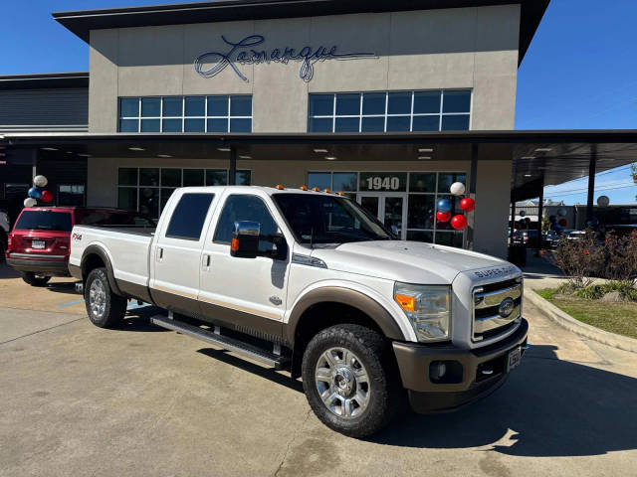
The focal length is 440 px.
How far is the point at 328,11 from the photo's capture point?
17250mm

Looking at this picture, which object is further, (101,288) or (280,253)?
(101,288)

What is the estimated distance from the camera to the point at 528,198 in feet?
113

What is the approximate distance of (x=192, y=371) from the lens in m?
4.75

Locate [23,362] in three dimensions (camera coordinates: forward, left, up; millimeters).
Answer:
(4887, 3252, -1365)

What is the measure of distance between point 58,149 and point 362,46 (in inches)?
470

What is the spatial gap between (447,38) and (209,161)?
10.4m

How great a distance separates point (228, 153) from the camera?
1580 cm

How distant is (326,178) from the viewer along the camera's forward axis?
17.4 metres

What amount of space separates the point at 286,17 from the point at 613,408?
17869mm

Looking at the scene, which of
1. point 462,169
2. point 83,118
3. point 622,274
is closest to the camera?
point 622,274

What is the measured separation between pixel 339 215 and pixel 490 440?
243 cm

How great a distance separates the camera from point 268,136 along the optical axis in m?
12.8

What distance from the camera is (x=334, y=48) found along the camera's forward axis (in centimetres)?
1741

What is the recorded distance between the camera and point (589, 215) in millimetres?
15109

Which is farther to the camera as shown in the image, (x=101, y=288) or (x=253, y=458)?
(x=101, y=288)

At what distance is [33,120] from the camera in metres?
22.9

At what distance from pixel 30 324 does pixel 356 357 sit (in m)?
5.47

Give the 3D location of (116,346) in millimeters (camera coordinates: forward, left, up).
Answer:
(5512, 2505, -1342)

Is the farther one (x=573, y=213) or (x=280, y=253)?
(x=573, y=213)

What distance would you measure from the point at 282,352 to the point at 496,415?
6.52ft

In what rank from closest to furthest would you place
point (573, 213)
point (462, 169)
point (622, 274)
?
point (622, 274) < point (462, 169) < point (573, 213)

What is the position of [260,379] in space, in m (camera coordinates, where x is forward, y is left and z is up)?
(4.59, 0.60, -1.46)
